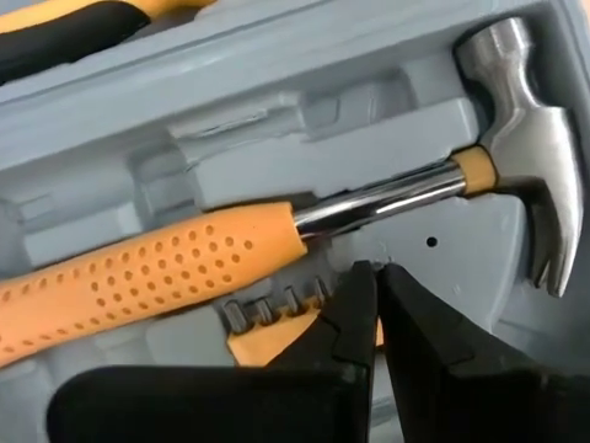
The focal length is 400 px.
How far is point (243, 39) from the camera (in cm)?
11.2
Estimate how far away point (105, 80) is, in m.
0.111
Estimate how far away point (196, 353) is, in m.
0.125
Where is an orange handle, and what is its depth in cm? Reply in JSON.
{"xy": [194, 260], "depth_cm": 11.4}
